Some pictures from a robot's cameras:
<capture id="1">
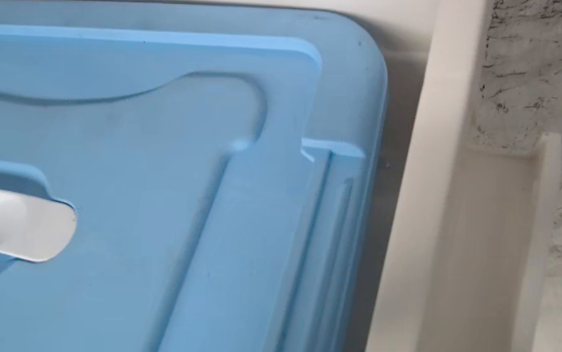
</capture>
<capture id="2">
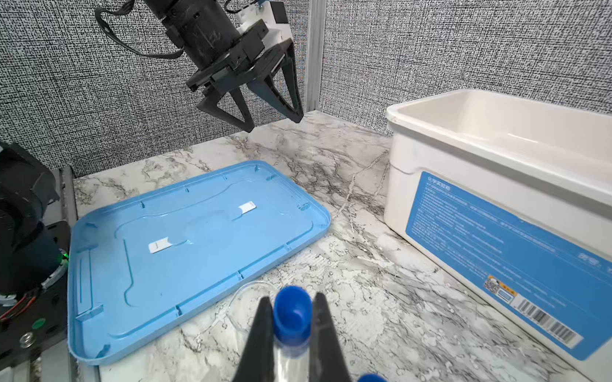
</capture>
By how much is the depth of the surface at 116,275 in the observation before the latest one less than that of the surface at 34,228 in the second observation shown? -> 7.9 cm
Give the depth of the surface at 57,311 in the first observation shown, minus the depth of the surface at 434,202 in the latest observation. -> -16.2 cm
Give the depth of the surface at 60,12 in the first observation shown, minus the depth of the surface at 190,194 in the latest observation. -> -20.0 cm
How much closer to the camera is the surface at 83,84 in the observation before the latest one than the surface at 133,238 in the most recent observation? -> 13.7 cm
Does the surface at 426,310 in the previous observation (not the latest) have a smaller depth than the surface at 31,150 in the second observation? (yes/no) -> yes
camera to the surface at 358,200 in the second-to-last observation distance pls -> approximately 13.6 cm
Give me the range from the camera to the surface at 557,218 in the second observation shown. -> approximately 22.8 cm
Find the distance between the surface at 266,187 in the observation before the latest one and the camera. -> approximately 15.0 cm
